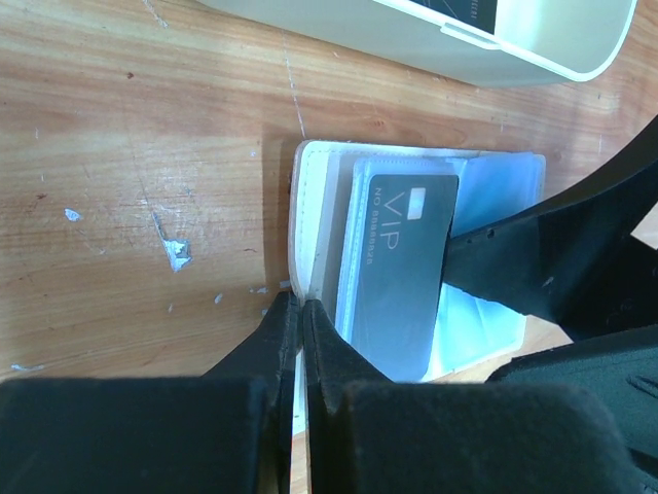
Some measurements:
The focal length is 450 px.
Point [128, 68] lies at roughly 0.108 meters from the camera.
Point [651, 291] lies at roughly 0.178 meters from the camera.
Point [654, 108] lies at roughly 0.316 meters from the camera.
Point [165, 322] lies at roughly 0.127 meters from the camera.
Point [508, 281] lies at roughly 0.191 meters from the camera.
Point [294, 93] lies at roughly 0.139 meters from the camera.
